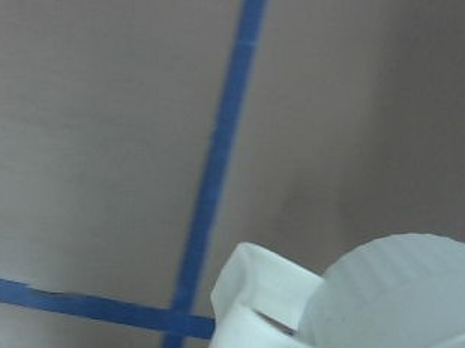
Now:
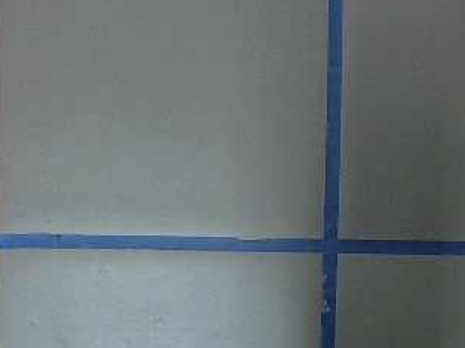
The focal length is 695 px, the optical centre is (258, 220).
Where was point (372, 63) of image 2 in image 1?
[303, 51]
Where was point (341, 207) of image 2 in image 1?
[205, 267]
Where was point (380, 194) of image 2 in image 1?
hidden
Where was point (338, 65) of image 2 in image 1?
[248, 40]
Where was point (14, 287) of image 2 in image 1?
out of view
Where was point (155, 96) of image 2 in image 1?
out of view
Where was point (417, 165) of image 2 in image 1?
[336, 226]
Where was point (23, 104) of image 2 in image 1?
out of view
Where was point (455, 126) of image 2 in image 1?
[405, 179]
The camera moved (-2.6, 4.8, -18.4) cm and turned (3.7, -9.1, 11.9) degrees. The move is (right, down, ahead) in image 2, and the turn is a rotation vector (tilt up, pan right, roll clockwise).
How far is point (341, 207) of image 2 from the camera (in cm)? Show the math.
Match in image 1: (205, 267)
Lens distortion: small
With the camera's turn undone = (205, 267) rotated by (-3.7, 9.1, -11.9) degrees = (331, 311)
Parallax in y = 311 - 207 = 104 px
Pixels from centre = 311 - 220 = 91 px
Depth = (focal length · move down - pixels from centre · move ahead) / parallax = (695 · 4.8 - 91 · (-18.4)) / 104 = (3336 - (-1674.4)) / 104 = 5010.4 / 104 = 48.2 cm
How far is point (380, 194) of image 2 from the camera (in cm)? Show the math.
Match in image 1: hidden, so can't triangulate
Estimated depth ≈ 48.0 cm
